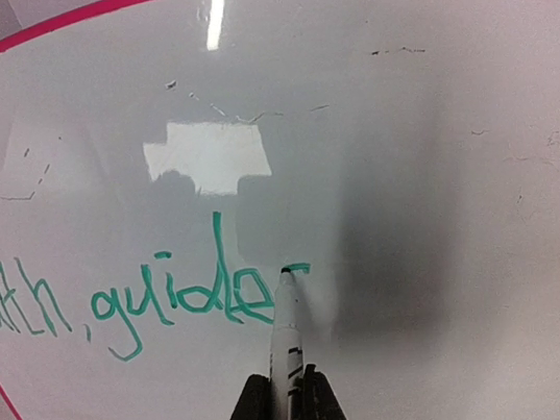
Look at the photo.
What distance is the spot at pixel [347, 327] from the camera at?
Approx. 14.4 cm.
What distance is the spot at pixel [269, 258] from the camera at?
Approx. 13.7 cm.
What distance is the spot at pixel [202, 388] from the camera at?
Approx. 16.0 cm.
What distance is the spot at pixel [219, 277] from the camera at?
Approx. 14.1 cm.
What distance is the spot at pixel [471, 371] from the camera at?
Approx. 14.9 cm.
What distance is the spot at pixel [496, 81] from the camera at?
Approx. 11.1 cm.
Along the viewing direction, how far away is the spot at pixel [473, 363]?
Approx. 14.8 cm.
